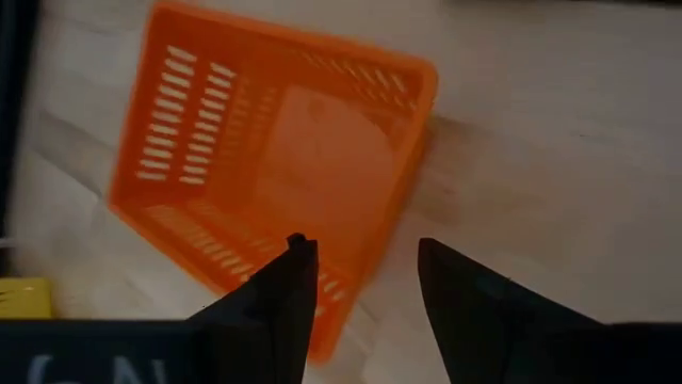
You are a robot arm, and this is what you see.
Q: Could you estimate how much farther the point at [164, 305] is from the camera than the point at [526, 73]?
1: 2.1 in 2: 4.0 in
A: 2
